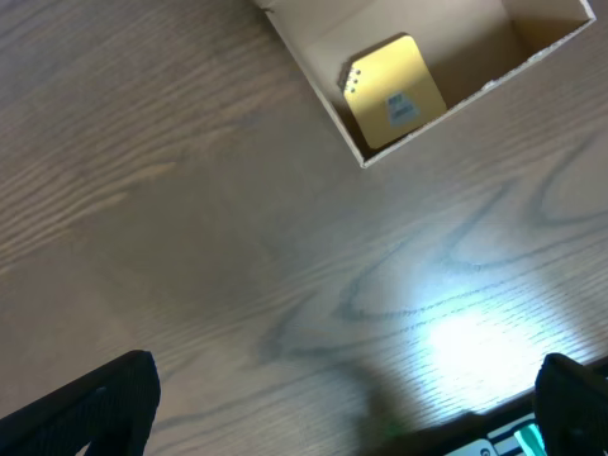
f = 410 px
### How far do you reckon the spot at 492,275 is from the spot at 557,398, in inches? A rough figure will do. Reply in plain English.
In the real scene, the spot at 492,275 and the spot at 557,398 are separated by 13 inches, point to point.

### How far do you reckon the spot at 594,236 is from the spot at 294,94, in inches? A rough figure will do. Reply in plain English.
In the real scene, the spot at 594,236 and the spot at 294,94 are separated by 13 inches, point to point.

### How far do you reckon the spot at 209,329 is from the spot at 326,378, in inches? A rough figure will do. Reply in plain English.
In the real scene, the spot at 209,329 and the spot at 326,378 are separated by 5 inches, point to point.

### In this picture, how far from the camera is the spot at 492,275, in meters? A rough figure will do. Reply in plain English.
The distance from the camera to the spot at 492,275 is 0.39 meters.

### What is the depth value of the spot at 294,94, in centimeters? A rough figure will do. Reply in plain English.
The camera is separated from the spot at 294,94 by 40 centimeters.

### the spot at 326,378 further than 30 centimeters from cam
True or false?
true

